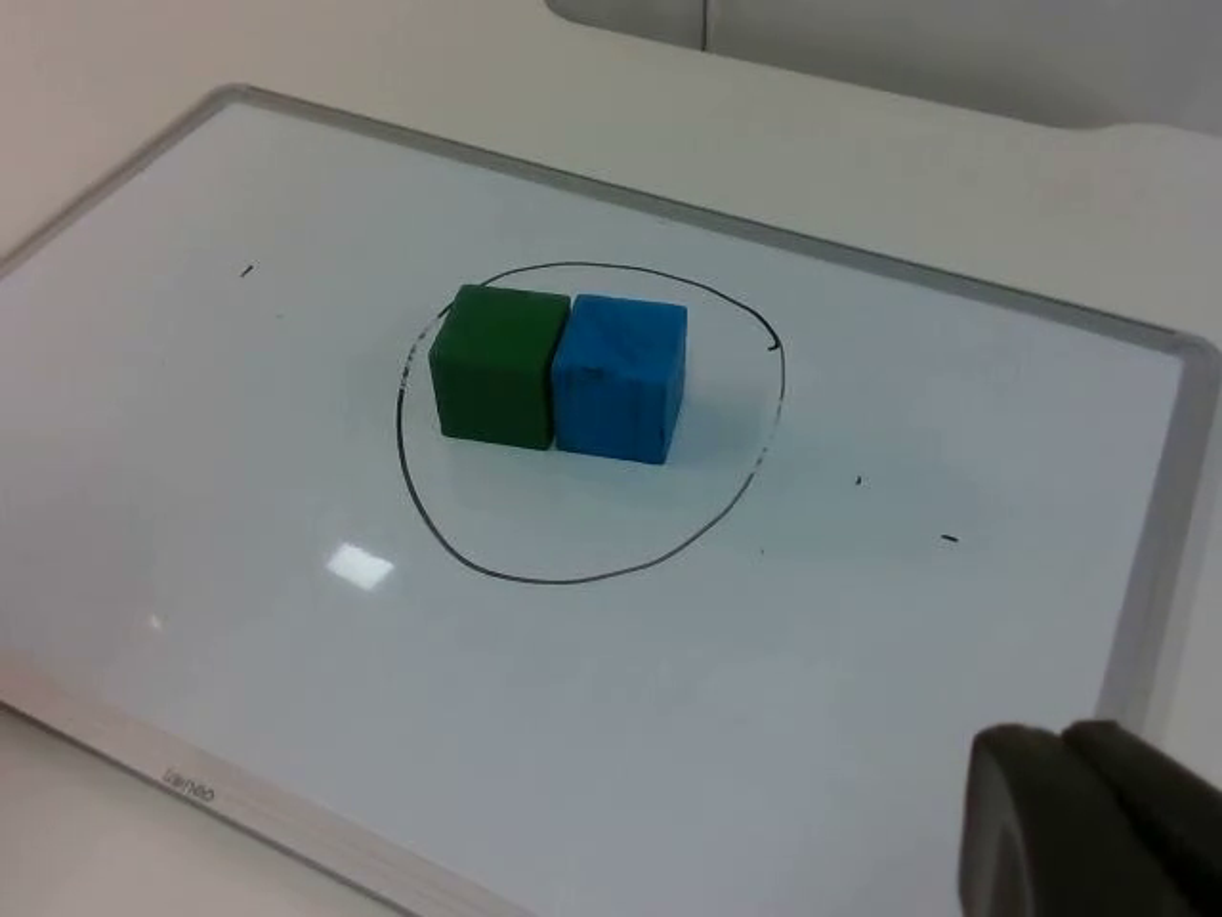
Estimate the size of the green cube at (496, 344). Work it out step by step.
Actual size ≈ 6.6 cm
Edges: (485, 440), (504, 288)
Size in pixels = √((504 - 485)² + (440 - 288)²) = 153 px
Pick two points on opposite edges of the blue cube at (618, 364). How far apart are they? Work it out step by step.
Actual size ≈ 6.5 cm
Edges: (609, 454), (626, 301)
Size in pixels = √((626 - 609)² + (454 - 301)²) = 154 px
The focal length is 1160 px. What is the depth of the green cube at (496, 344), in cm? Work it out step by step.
Distance = focal length · actual size / size in pixels = 1160 · 6.6 / 153 = 50.0 cm
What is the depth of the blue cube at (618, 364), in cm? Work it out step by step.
Distance = focal length · actual size / size in pixels = 1160 · 6.5 / 154 = 49.0 cm
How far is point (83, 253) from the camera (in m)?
0.620
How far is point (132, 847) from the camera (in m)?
0.396
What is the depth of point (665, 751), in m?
0.409
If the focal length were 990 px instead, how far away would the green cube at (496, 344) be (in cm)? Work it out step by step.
Distance = focal length · actual size / size in pixels = 990 · 6.6 / 153 = 42.7 cm
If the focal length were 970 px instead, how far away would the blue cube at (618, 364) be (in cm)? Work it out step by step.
Distance = focal length · actual size / size in pixels = 970 · 6.5 / 154 = 40.9 cm
